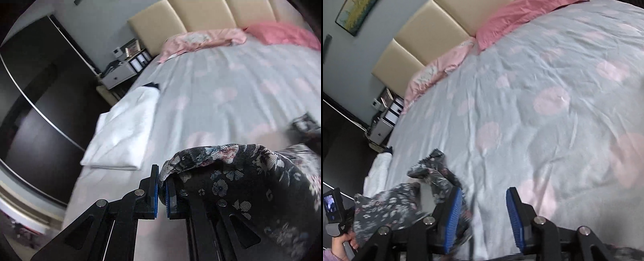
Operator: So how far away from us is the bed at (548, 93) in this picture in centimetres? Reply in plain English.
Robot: The distance from the camera to the bed at (548, 93) comes out to 27.8 cm.
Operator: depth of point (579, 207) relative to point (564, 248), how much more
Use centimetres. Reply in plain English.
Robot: From the camera, point (579, 207) is more distant than point (564, 248) by 8.2 cm.
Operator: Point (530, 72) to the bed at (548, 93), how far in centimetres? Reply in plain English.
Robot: Measured in 3D, the distance from point (530, 72) to the bed at (548, 93) is 10.9 cm.
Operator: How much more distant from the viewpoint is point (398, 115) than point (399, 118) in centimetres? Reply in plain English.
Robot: The depth gap between point (399, 118) and the farther point (398, 115) is 20.5 cm.
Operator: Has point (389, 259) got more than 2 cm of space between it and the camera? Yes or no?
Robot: yes
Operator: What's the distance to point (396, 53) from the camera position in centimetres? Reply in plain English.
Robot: Point (396, 53) has a depth from the camera of 108.3 cm.
